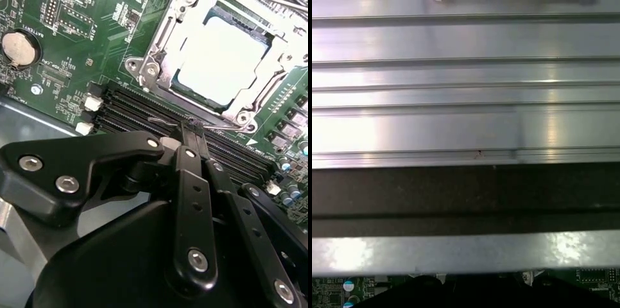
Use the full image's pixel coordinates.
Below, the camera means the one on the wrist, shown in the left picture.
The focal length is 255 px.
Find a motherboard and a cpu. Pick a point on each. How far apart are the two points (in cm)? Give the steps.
Motherboard: at (72, 38), depth ≈ 15.6 cm
Cpu: at (222, 55), depth ≈ 15.1 cm
Offset across the image ≈ 9.3 cm
Depth offset = 15.6 - 15.1 = 0.5 cm
Total distance = √(offset across the image² + depth offset²) = √(9.3² + 0.5²) = 9.3 cm
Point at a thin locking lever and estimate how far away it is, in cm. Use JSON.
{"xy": [156, 120], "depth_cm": 18.3}
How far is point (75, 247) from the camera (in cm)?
6.1
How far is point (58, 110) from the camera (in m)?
0.18
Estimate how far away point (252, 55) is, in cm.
15.1
